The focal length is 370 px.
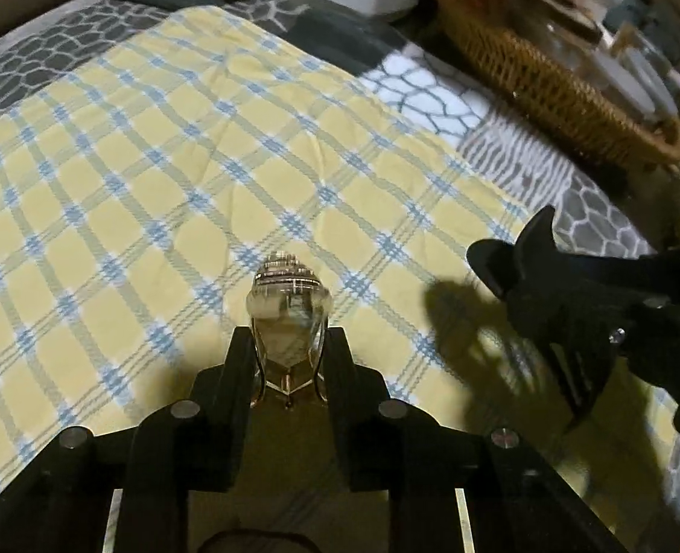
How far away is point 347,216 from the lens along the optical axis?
19.5 centimetres

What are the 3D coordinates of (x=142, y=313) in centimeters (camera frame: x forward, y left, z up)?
(15.0, 8.8, -1.8)

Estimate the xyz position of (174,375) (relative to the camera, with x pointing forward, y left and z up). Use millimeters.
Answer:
(142, 68, -43)

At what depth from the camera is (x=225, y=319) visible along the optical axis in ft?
0.52

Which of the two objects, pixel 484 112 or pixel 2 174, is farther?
pixel 484 112

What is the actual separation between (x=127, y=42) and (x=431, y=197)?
0.28 m

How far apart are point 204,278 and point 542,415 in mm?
186

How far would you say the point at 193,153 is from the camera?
195mm

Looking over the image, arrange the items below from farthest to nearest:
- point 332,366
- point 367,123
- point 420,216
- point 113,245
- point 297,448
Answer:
point 367,123
point 420,216
point 113,245
point 297,448
point 332,366

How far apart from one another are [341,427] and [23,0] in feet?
3.20

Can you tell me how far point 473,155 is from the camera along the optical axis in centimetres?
24.6

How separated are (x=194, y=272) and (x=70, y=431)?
0.11m

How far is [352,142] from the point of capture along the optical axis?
22.0cm

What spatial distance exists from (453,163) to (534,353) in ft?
0.42

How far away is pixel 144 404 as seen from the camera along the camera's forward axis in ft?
0.44

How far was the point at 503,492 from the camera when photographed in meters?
0.06

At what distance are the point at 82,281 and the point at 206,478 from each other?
0.434 feet

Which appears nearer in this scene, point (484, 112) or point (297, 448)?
point (297, 448)

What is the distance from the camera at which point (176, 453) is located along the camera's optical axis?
6.6cm

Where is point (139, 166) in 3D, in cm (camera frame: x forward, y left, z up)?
(18.4, 11.4, 6.2)

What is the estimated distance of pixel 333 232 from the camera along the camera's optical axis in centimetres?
18.9

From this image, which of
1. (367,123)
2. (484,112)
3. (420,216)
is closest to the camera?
(420,216)

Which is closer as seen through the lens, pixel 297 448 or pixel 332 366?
pixel 332 366
